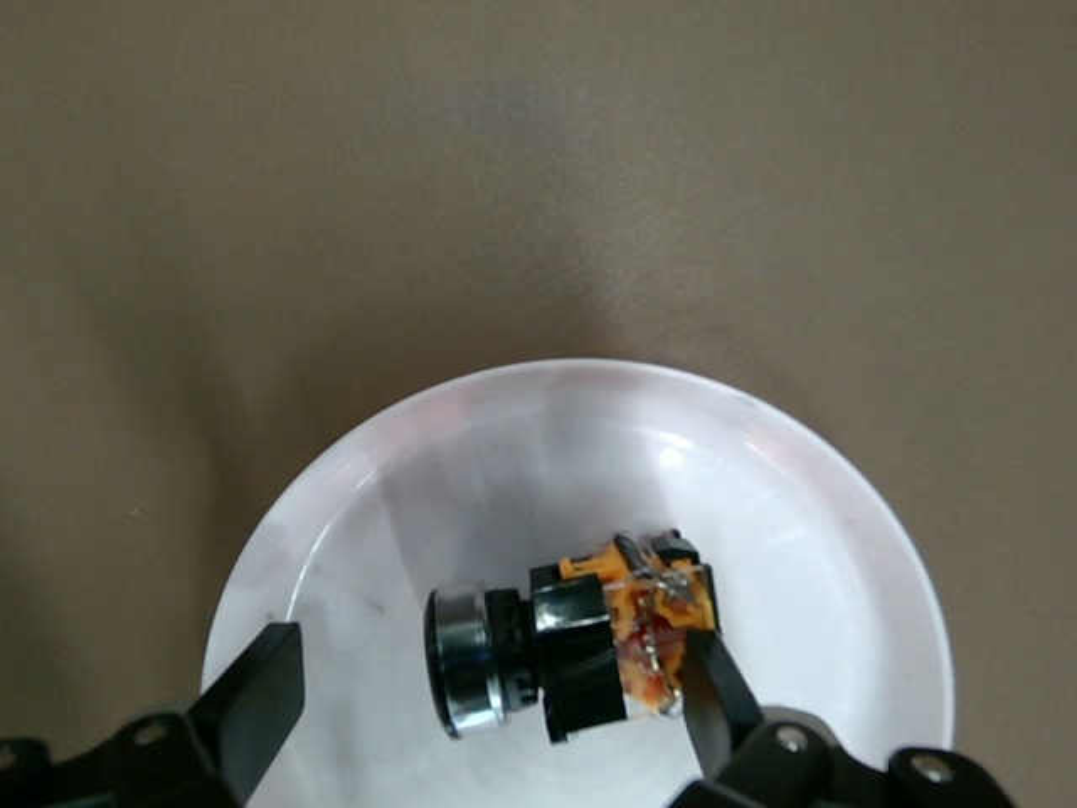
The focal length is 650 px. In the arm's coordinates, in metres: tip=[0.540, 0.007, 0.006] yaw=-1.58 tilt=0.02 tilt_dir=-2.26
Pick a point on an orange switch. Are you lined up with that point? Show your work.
Orange switch: at (615, 648)
Where the gripper would land: (499, 643)
Gap right in the image: about 0.026 m
Gap up in the image: about 0.008 m
Image right, in the arm's axes = (cos(yaw), sin(yaw)) = (cos(-1.58), sin(-1.58)) = (-0.009, -1.000)
Image up, in the arm's axes = (-sin(yaw), cos(yaw)) = (1.000, -0.009)
Move = gap right * image right + gap up * image up = 0.026 * (-0.009, -1.000) + 0.008 * (1.000, -0.009) = (0.008, -0.026) m
Goal = tip + move = (0.540, 0.007) + (0.008, -0.026) = (0.548, -0.019) m
Length of the move = sqrt(0.008^2 + (-0.026)^2) = 0.027 m
Lined up (within 0.02 m)? 0.027 >= 0.02, so no
